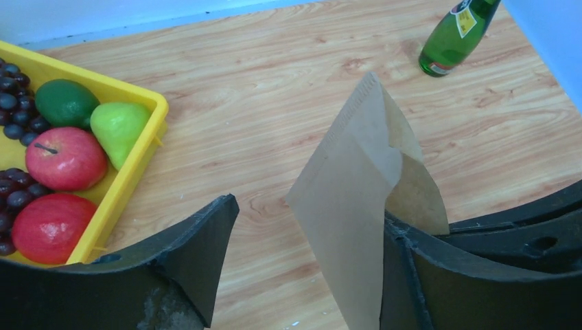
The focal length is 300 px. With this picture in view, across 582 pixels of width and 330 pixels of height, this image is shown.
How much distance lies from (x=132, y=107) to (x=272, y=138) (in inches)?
7.42

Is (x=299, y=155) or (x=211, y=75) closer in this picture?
(x=299, y=155)

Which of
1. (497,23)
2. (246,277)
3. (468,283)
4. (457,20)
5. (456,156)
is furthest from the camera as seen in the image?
(497,23)

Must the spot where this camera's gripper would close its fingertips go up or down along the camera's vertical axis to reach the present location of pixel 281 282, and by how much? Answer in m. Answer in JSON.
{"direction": "down", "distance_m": 0.128}

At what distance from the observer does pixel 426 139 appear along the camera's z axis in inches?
18.43

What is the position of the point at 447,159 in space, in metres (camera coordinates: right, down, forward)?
(0.234, -0.012, 0.459)

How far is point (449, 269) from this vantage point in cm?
6.4

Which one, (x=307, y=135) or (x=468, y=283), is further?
(x=307, y=135)

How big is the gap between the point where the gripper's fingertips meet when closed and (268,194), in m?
0.267

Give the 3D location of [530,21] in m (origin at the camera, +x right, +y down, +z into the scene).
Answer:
(0.477, -0.297, 0.599)

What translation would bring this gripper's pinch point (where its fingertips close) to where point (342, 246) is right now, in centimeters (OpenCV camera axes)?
(2.5, 2.4, 0.5)

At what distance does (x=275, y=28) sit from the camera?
51.6cm

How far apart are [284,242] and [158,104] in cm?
24.0

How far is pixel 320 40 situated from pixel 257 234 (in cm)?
34.7

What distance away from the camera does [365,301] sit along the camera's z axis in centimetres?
15.0

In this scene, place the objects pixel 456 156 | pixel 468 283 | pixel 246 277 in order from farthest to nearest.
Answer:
pixel 456 156 > pixel 246 277 > pixel 468 283

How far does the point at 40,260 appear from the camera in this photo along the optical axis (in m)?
0.311

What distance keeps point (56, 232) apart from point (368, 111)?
34.6cm

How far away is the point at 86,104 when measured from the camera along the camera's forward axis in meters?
0.373

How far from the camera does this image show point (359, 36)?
0.528m

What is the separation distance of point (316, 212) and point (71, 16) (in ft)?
1.736

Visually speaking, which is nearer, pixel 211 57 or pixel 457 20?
pixel 457 20

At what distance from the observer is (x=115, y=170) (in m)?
0.394

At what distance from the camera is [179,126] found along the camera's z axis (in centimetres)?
43.5

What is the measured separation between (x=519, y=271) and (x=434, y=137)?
44.8 centimetres

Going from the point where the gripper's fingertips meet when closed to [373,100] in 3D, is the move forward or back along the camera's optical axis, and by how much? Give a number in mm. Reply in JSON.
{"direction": "back", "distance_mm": 24}

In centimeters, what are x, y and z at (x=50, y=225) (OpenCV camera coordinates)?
(-25.6, 6.1, 30.5)
